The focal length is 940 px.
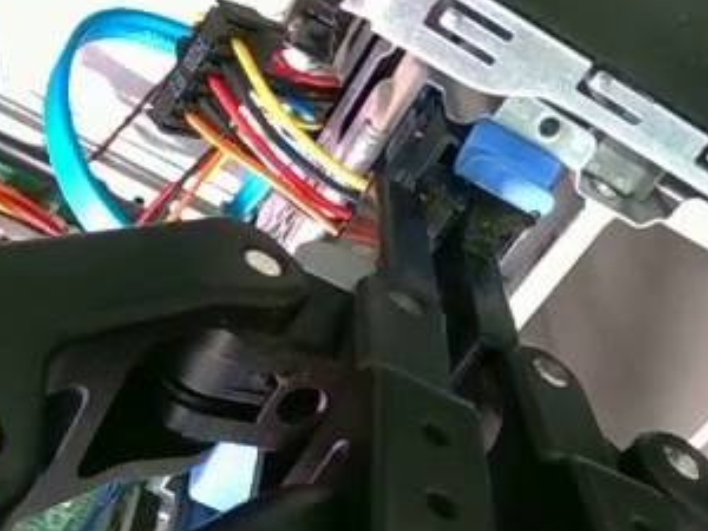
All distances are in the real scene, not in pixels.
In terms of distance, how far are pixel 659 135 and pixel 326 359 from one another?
6.0cm

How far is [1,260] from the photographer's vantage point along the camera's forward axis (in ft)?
0.293

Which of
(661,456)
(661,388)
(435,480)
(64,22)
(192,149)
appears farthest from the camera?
(192,149)

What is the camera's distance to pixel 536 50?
0.131 metres

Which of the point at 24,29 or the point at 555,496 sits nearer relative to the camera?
the point at 555,496

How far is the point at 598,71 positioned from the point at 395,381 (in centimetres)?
6.0

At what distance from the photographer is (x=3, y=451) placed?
70 mm

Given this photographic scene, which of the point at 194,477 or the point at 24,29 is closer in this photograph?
the point at 194,477

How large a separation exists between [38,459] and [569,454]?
0.064 meters

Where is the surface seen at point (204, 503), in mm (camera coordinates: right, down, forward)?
(-31, 49, 189)

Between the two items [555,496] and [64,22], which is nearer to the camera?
[555,496]

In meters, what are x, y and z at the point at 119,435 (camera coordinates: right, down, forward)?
(-0.027, 0.020, 0.107)

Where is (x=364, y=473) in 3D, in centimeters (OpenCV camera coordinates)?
(0.1, 1.9, 8.5)

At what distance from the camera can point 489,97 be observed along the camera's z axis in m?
0.147

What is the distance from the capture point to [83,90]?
1.023 feet

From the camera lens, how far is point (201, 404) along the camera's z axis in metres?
0.110

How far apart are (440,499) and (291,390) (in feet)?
0.113

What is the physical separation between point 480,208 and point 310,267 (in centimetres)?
4.2

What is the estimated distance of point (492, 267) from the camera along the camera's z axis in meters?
0.155

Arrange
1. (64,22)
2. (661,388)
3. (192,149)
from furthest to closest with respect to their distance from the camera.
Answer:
1. (192,149)
2. (64,22)
3. (661,388)

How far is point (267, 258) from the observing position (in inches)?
4.54

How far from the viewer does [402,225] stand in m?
0.145
